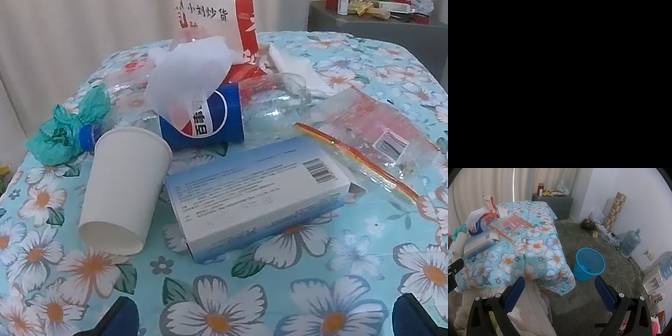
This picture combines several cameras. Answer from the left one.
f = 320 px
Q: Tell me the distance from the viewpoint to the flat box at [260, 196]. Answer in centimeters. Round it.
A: Maybe 23 cm.
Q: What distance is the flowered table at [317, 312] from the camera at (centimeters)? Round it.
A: 20 cm from the camera.
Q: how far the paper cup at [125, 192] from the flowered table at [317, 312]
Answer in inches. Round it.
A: roughly 6 in
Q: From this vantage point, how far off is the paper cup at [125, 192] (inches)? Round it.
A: The depth is 9 in.
